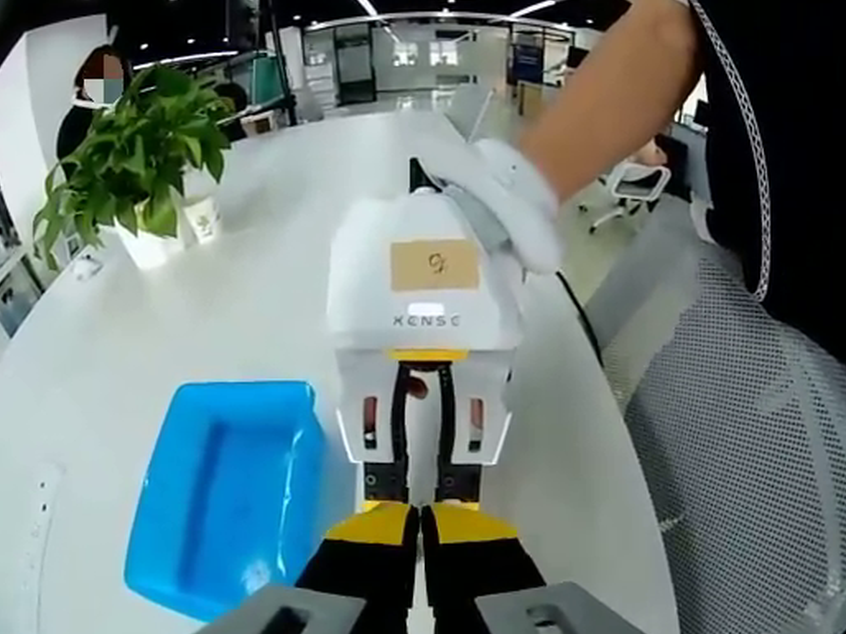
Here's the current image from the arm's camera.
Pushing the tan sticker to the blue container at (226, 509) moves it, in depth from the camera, farther
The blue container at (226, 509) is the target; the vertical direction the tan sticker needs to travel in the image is down.
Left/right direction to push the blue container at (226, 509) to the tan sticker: right.
